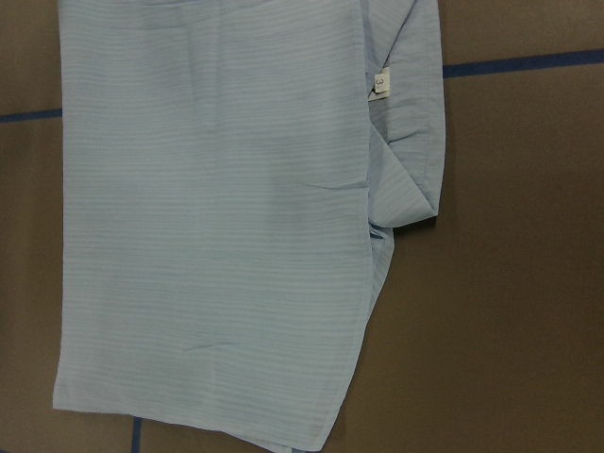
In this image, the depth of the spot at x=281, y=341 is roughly 0.350 m.
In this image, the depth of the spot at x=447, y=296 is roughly 0.320 m.
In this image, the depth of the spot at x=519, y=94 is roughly 0.315 m.
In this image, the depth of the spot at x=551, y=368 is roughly 0.291 m.
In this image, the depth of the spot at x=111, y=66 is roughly 0.435 m.
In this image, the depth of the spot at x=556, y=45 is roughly 0.309 m.
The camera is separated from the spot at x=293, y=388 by 0.343 m.
